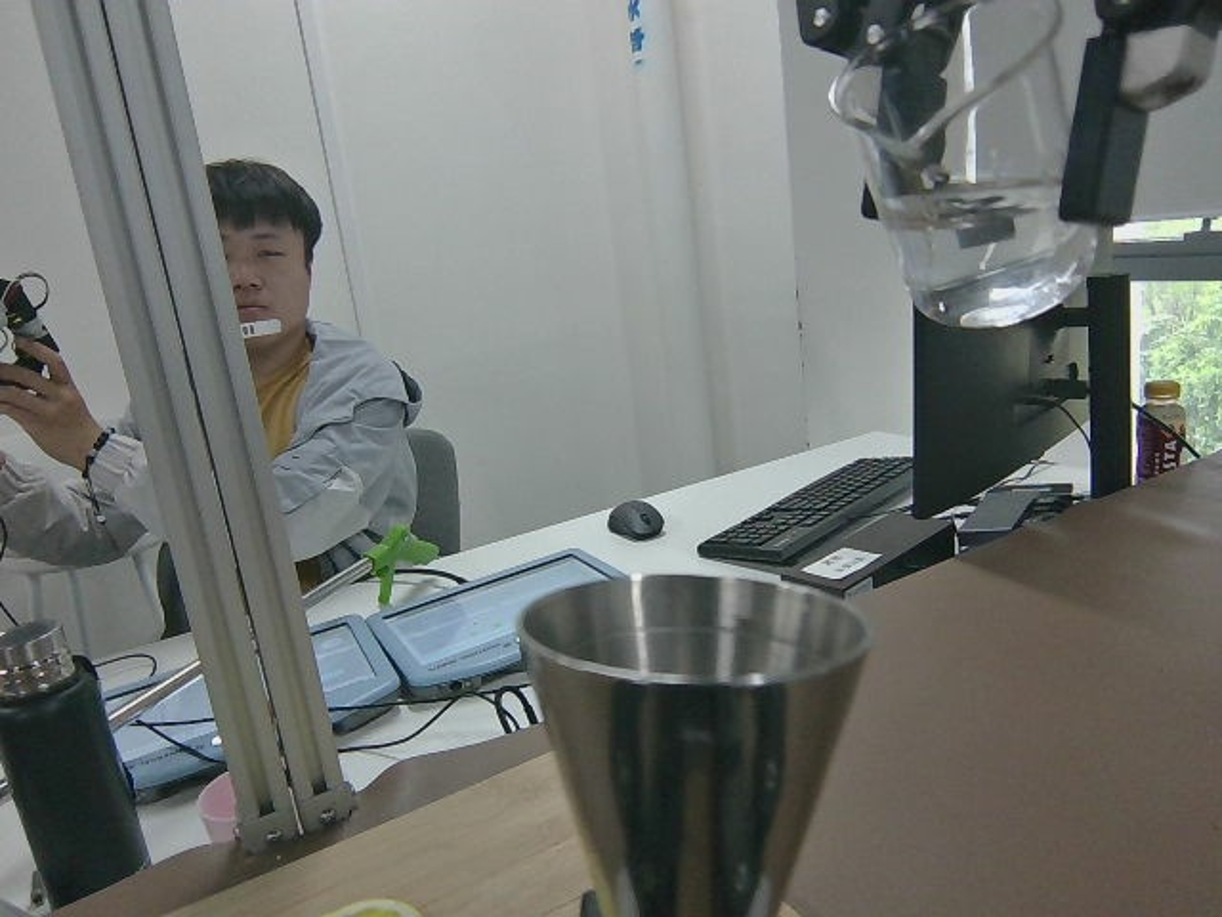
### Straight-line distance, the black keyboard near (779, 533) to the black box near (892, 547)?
approx. 214 mm

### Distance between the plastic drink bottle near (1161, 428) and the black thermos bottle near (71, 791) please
approx. 1200 mm

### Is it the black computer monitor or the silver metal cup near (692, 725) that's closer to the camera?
the silver metal cup

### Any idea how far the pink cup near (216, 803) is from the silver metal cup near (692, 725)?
approx. 585 mm

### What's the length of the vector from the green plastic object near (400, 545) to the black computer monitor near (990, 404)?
approx. 722 mm

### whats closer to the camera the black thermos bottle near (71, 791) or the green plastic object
the black thermos bottle

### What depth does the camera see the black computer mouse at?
approx. 1316 mm

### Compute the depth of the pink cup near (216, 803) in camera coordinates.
approx. 650 mm

